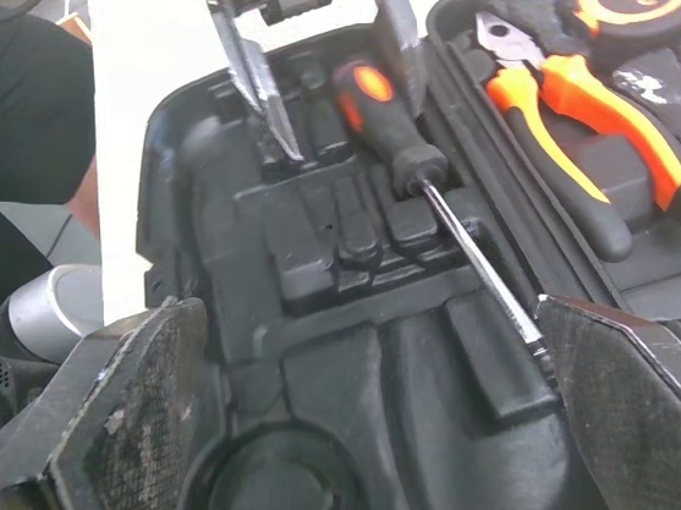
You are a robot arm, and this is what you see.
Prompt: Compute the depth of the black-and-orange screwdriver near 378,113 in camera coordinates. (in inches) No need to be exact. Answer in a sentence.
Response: Measured from the camera, the black-and-orange screwdriver near 378,113 is 9in away.

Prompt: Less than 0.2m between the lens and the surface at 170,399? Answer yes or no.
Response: yes

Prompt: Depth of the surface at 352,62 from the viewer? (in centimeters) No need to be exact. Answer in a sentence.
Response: The estimated depth of the surface at 352,62 from the camera is 24cm.

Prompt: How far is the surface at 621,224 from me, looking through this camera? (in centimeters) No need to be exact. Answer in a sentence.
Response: Along the camera's viewing axis, the surface at 621,224 is 17cm out.

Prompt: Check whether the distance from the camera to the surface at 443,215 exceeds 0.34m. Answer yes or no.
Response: no

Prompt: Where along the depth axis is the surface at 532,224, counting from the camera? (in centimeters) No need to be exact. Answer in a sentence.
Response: The surface at 532,224 sits 18cm from the camera.

